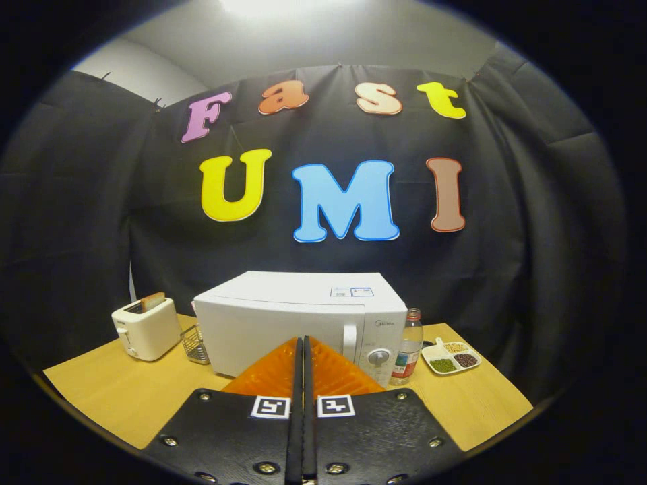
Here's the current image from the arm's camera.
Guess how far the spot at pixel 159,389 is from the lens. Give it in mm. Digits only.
279
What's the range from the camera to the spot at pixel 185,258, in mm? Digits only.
775
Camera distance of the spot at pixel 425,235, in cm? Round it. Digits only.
67
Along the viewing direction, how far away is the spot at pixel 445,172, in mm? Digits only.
658
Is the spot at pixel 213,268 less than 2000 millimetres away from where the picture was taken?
yep
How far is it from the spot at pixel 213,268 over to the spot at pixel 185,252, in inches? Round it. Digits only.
6
